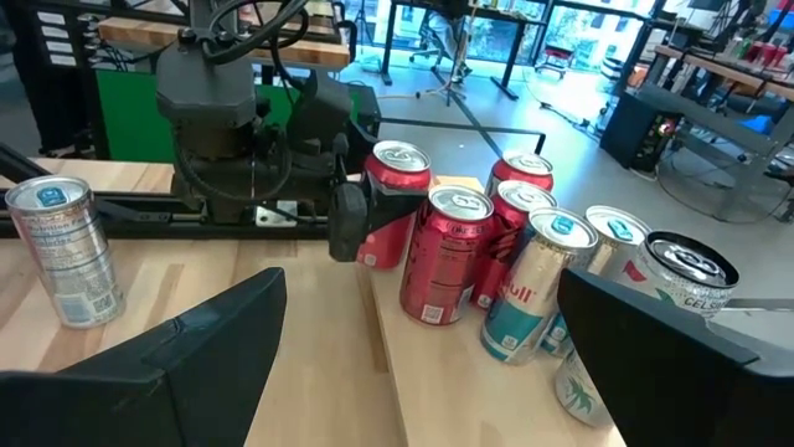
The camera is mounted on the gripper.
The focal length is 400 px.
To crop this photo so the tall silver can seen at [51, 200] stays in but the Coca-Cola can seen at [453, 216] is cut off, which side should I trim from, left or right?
Right.

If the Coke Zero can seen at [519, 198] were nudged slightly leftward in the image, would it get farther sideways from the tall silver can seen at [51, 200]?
No.

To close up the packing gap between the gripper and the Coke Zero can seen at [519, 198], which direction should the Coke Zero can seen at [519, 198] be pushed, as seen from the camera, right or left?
Left.

